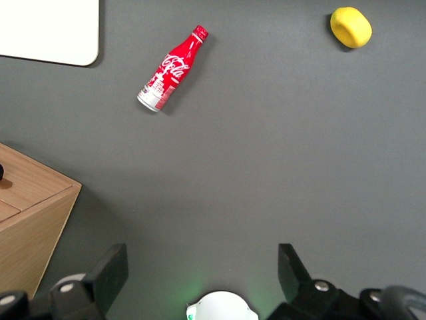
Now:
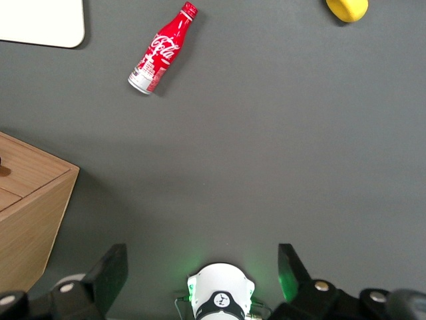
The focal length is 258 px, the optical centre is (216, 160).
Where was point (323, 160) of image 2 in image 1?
[331, 183]
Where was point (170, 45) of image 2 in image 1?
[180, 64]
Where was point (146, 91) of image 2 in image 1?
[154, 108]
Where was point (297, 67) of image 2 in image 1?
[304, 90]
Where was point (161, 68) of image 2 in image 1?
[170, 86]
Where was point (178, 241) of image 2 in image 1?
[178, 265]
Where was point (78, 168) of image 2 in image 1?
[80, 185]
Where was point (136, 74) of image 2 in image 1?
[145, 91]
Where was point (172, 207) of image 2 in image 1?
[174, 228]
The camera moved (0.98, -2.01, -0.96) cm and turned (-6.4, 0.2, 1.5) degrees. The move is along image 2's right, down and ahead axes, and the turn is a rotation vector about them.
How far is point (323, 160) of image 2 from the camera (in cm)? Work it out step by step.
Match in image 1: (331, 183)
Lens distortion: small
Without the rotation = (331, 183) rotated by (6.4, -0.2, -1.5) degrees = (330, 151)
Parallax in y = 151 − 160 = -9 px, too small to triangulate
Estimated depth ≈ 59.8 cm
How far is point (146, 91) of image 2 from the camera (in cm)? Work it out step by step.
Match in image 1: (154, 108)
Lens distortion: small
Without the rotation = (154, 108) rotated by (6.4, -0.2, -1.5) degrees = (149, 79)
Parallax in y = 79 − 91 = -12 px
Pixels from centre = 79 − 160 = -81 px
Depth = (focal length × move down − pixels from centre × move ahead) / parallax = (258 × (-2.01) − (-81) × (-0.96)) / (-12) = (-518.58 − 77.76) / (-12) = -596.34 / (-12) = 49.7 cm
